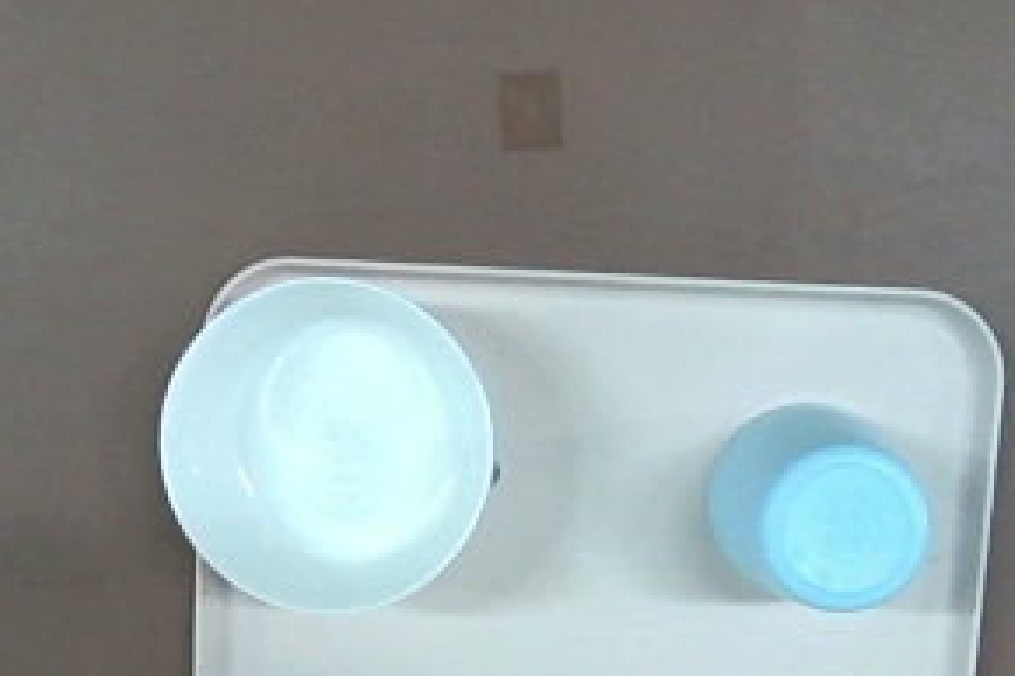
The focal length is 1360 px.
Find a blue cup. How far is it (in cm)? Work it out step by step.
Position in the image: (817, 513)
Edge pixels: (754, 581), (880, 444)
Size in pixels = √((880 - 754)² + (581 - 444)²) = 186 px
True size ≈ 6.0 cm
Depth = focal length × true size / size in pixels = 1360 × 6.0 / 186 = 43.9 cm
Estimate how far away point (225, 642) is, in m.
0.551
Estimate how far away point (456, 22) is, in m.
0.518
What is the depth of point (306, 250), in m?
0.532
